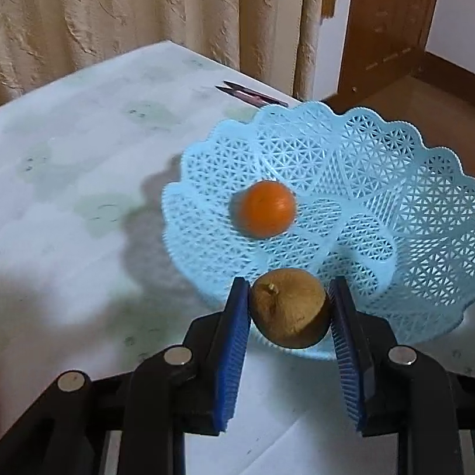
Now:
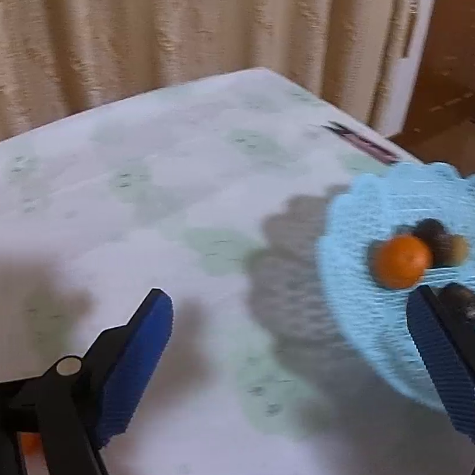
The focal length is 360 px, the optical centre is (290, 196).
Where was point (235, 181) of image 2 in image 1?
[123, 149]
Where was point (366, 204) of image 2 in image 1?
[228, 150]
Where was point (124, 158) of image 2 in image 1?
[30, 144]
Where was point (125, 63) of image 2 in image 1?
[43, 58]
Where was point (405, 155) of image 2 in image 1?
[293, 102]
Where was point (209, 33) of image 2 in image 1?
[122, 16]
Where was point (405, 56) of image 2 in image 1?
[328, 16]
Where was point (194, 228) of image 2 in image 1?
[83, 196]
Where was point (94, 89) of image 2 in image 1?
[13, 87]
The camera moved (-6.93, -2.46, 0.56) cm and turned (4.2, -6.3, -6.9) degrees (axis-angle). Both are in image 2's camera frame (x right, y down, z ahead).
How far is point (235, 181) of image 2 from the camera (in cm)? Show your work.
Same point in image 1: (123, 149)
Lens distortion: too large to triangulate
Depth ≈ 33.6 cm
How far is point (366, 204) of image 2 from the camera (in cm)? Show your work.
Same point in image 1: (228, 150)
Lens distortion: small
Without the rotation = (228, 150) rotated by (-4.2, 6.3, 6.9) degrees = (273, 172)
Shift in x = 273 - 366 = -93 px
Pixels from centre = 273 - 290 = -17 px
Depth = (focal length · move right - pixels from centre · move ahead) / shift = (360 · (-6.93) - (-17) · 0.56) / (-93) = (-2494.8 - (-9.52)) / (-93) = -2485.28 / (-93) = 26.7 cm
